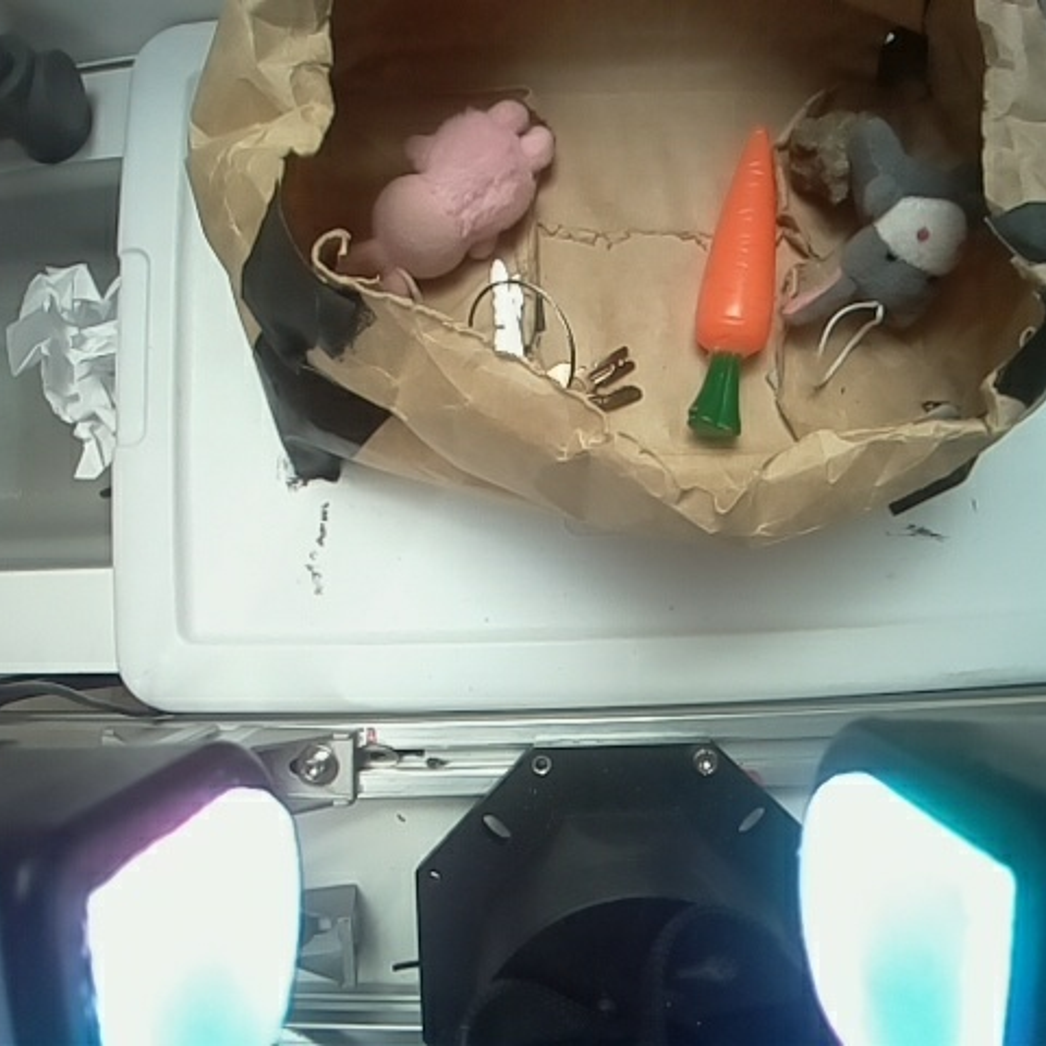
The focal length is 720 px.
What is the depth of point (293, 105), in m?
0.185
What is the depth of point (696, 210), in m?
0.293
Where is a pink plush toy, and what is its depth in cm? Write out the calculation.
Pixel: (473, 186)
Edges: (408, 174), (506, 228)
Size in the image = sqrt((506 - 408)^2 + (228 - 174)^2) = 112 px
Real size ≈ 4.0 cm
Distance from the camera = focal length * real size / size in the image = 720 * 4.0 / 112 = 25.7 cm
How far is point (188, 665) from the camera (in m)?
0.286
